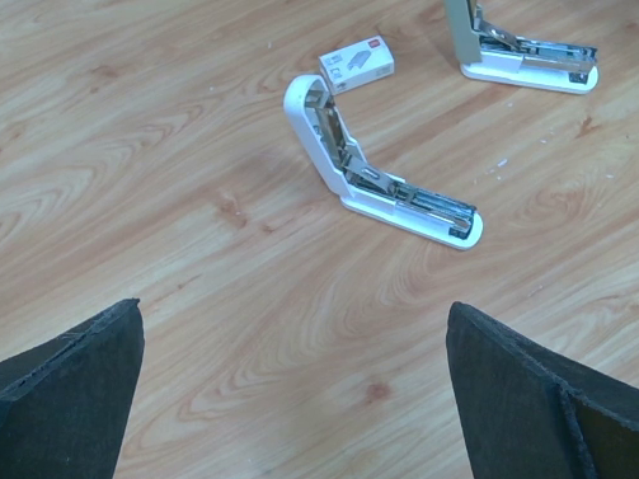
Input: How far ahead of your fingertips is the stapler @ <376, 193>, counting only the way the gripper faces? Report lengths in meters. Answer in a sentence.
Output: The remaining forward travel before the fingers are even with the stapler @ <376, 193> is 0.193 meters.
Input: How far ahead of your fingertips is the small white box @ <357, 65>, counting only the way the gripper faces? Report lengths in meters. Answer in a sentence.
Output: The remaining forward travel before the fingers are even with the small white box @ <357, 65> is 0.310 meters.
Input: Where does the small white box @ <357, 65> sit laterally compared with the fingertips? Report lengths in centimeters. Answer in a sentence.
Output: The side-to-side move that centers the gripper on the small white box @ <357, 65> is 4.8 centimeters to the right.
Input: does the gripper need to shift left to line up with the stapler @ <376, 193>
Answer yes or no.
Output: no
